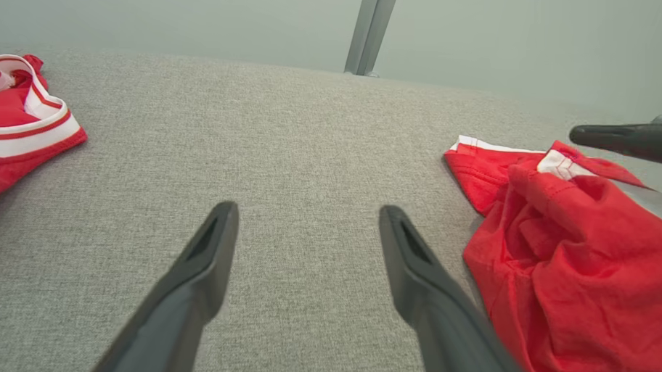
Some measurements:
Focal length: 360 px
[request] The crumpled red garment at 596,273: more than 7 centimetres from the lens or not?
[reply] yes
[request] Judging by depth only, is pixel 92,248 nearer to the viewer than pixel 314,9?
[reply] yes
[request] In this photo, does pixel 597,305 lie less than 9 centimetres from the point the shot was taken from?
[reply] no
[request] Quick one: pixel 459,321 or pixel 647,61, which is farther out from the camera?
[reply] pixel 647,61
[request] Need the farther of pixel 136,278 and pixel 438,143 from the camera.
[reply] pixel 438,143
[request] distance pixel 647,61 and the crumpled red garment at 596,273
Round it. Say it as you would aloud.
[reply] ninety-seven centimetres
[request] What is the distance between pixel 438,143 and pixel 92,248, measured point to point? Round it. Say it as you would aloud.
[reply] twenty-eight centimetres
